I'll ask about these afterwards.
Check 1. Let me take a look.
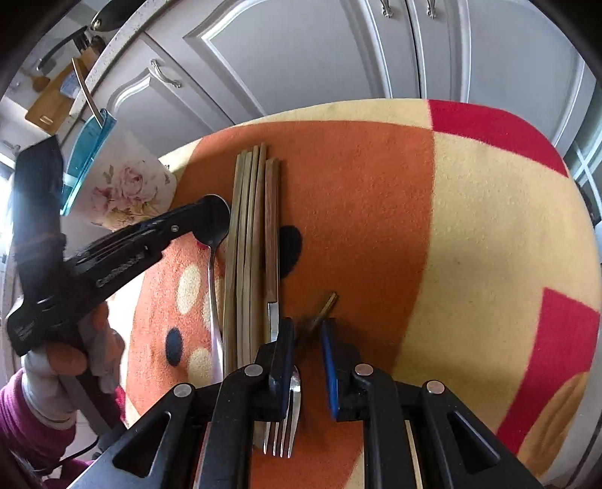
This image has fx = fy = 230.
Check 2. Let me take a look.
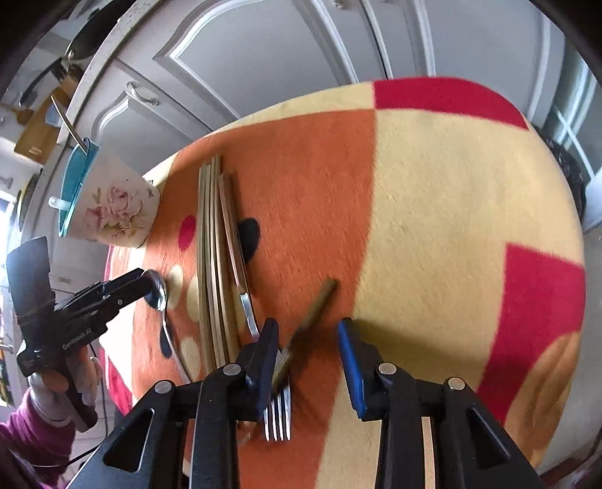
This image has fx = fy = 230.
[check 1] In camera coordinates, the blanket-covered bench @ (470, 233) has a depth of 107 mm.
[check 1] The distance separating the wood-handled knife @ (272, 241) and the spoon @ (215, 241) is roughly 55 mm.
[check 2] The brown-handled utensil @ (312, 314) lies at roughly 132 mm from the camera.
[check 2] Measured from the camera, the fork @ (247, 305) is 148 mm away.
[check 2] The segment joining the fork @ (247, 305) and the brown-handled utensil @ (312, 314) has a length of 46 mm.
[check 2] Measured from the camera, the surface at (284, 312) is 142 mm away.
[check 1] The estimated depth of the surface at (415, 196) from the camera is 125 mm.
